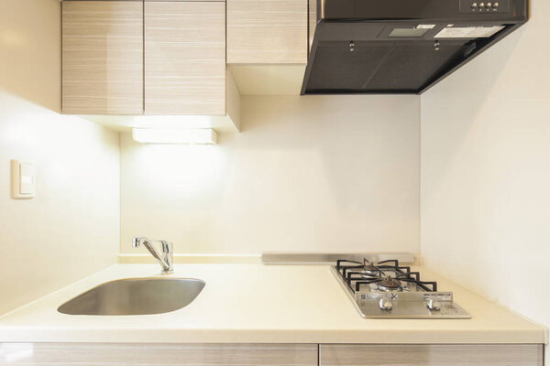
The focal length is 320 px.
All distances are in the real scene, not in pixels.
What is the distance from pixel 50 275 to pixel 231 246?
30.4 inches

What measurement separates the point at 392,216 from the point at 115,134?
149 cm

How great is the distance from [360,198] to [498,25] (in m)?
0.91

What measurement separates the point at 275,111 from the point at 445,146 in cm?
82

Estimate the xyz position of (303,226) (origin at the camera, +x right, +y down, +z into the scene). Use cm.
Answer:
(15, 23, 166)

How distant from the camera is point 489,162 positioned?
3.67 ft

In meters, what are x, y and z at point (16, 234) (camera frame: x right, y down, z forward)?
(-0.81, 0.16, 1.00)

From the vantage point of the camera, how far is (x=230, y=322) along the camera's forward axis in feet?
3.14

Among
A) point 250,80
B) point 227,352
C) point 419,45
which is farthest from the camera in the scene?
point 250,80

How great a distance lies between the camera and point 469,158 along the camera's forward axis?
1.24 m

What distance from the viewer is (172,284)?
144 centimetres

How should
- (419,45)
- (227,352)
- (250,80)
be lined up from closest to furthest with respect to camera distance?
(227,352)
(419,45)
(250,80)

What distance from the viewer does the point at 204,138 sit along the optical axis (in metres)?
1.49

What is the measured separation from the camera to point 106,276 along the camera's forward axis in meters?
1.45

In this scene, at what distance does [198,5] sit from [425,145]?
1215 mm

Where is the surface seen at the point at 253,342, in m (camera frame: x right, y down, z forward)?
(-0.06, 0.46, 0.93)

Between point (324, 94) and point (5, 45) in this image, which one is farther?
point (324, 94)

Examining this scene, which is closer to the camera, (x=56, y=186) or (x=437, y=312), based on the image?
(x=437, y=312)

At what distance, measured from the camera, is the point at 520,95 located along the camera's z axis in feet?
3.23

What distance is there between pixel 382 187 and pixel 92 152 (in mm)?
1404

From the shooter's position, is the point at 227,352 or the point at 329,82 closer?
the point at 227,352

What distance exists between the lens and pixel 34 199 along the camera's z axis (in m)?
1.08

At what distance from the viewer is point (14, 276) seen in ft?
3.29
